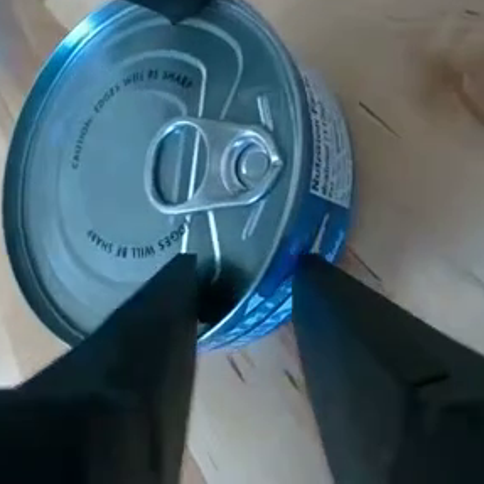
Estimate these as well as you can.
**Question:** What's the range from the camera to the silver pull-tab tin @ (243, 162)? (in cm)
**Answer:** 10.9 centimeters

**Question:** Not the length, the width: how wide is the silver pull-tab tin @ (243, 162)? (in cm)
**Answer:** 1.8 centimeters

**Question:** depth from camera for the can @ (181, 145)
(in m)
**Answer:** 0.119 meters

